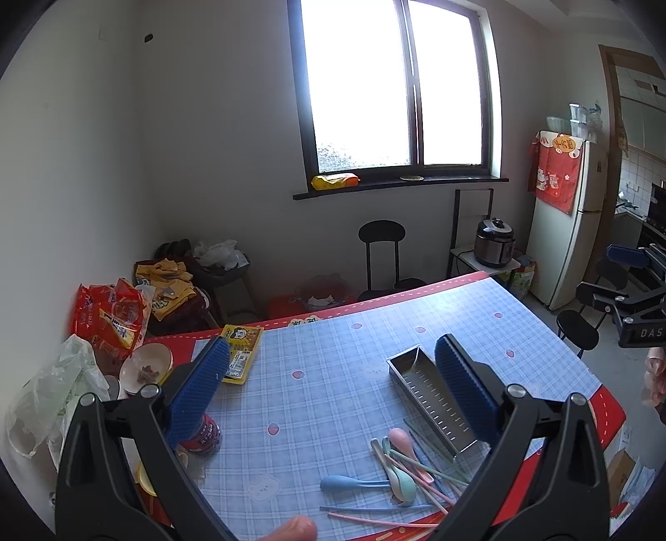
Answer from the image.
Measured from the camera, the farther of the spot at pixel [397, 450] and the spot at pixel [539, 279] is the spot at pixel [539, 279].
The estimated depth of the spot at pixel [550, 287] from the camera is 1.48 meters.
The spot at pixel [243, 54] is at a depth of 0.89 meters.
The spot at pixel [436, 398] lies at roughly 0.48 meters from the camera.
